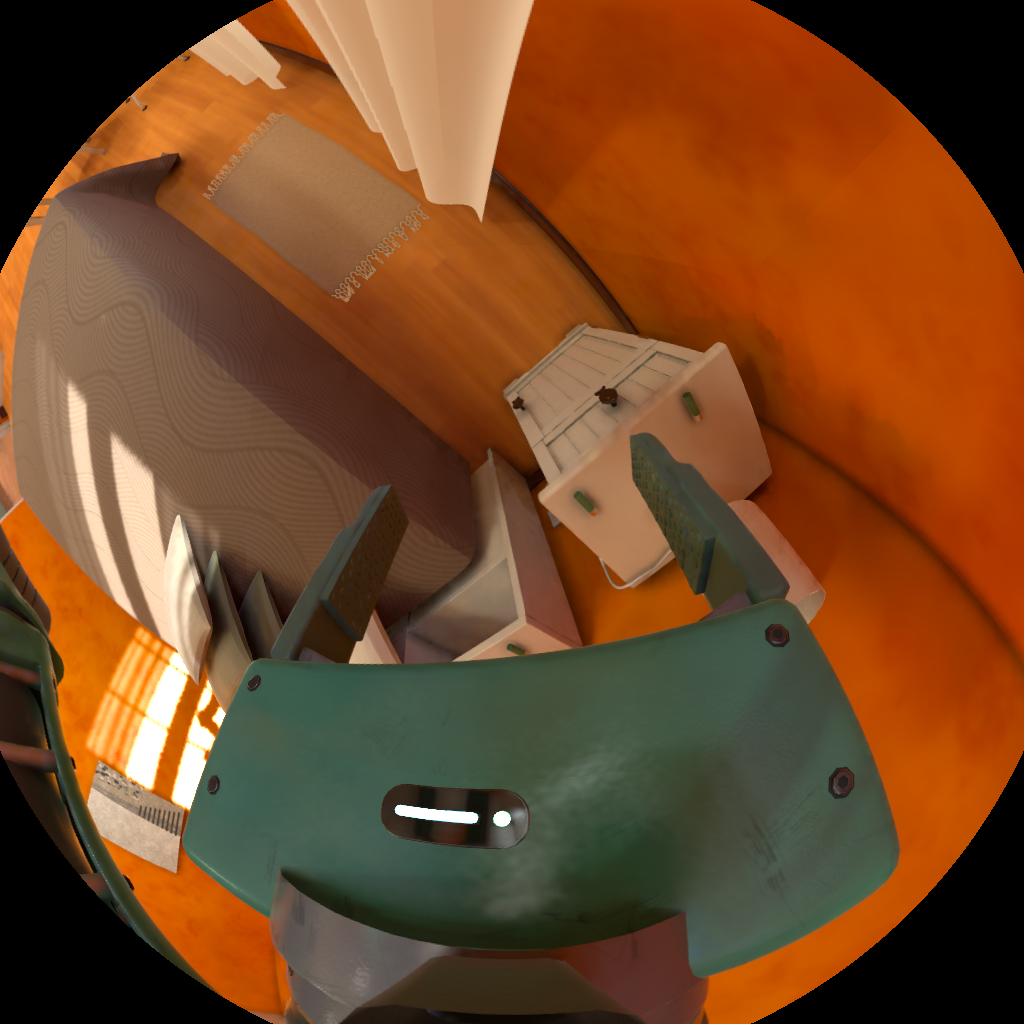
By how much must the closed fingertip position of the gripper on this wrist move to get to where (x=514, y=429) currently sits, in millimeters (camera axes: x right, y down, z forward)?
(9, -276, 1026)

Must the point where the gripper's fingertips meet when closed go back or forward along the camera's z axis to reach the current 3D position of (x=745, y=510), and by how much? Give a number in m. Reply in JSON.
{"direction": "forward", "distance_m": 0.215}

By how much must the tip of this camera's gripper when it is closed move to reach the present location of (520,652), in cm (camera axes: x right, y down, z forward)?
(1.6, 27.0, 44.1)

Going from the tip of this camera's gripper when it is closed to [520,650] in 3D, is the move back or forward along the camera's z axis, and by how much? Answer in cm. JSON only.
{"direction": "forward", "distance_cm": 44.2}

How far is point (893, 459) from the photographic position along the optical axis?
272mm

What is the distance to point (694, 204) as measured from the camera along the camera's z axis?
0.989 ft

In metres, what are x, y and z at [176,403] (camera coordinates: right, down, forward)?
(-0.697, -0.226, 0.435)

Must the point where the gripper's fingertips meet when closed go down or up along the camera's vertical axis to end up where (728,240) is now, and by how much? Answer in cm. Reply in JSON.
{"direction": "up", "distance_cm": 38.5}

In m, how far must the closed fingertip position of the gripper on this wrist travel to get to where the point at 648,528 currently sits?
0.479

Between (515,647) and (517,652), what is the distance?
1.2 cm

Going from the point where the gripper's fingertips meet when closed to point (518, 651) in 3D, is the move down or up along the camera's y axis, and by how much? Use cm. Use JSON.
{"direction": "down", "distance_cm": 26.7}

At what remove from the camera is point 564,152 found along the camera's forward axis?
15.11 inches

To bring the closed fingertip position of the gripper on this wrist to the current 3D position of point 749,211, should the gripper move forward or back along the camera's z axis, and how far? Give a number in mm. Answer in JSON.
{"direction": "forward", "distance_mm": 86}

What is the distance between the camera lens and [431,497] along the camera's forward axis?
30.66 inches

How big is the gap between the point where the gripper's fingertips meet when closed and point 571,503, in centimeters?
37.3

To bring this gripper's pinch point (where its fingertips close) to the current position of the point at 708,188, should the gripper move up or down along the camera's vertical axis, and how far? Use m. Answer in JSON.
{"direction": "up", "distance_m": 0.420}

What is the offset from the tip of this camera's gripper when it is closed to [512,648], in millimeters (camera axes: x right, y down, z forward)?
(1, 257, 431)

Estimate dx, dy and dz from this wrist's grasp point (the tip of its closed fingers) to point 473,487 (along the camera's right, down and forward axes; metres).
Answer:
(-0.125, -0.066, 0.954)

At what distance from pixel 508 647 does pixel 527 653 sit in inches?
1.72
